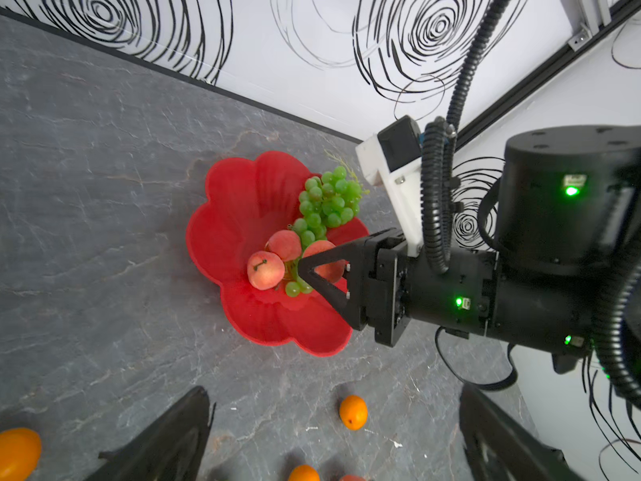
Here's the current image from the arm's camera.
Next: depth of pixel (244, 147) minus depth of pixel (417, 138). 23.2cm
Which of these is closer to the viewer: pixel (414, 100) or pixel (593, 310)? Pixel (593, 310)
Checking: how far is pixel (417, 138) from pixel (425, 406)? 38.8cm
